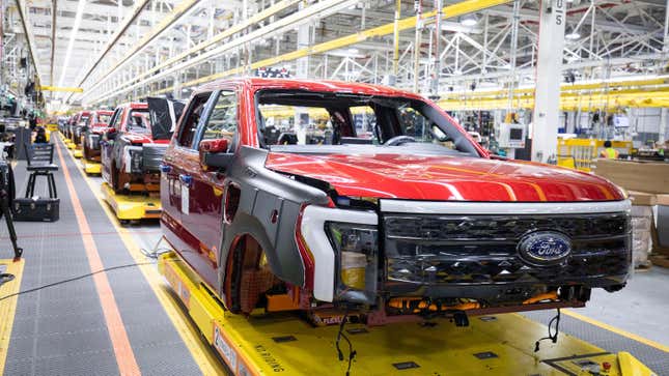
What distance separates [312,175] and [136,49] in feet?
69.1

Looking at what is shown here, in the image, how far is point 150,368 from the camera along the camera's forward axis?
346 cm

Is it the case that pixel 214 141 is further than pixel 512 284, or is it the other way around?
pixel 214 141

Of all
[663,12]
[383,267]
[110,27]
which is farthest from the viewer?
[110,27]

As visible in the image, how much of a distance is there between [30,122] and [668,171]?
2022 centimetres

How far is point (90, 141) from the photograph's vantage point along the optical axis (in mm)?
15328

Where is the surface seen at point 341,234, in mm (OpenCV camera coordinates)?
(27, 177, 2221)

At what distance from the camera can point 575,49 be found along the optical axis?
2019 centimetres

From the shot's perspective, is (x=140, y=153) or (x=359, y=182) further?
(x=140, y=153)

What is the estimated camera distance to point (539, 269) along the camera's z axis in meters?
2.35

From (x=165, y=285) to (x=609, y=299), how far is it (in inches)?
159

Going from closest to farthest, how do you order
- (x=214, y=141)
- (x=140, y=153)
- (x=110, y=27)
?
(x=214, y=141)
(x=140, y=153)
(x=110, y=27)

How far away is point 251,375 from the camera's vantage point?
2.67 meters

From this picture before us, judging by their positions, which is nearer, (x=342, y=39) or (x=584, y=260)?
(x=584, y=260)

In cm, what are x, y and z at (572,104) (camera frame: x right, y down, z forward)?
(881, -312, 2177)

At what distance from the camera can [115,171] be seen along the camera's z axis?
9648 mm

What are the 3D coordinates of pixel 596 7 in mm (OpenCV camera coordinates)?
(7744, -5326, 17312)

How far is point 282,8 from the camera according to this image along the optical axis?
1198 cm

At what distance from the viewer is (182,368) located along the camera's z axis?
3.47 m

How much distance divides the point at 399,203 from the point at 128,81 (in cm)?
3875

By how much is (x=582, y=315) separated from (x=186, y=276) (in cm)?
320

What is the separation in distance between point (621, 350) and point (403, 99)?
2.26 m

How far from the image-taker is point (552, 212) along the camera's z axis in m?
2.37
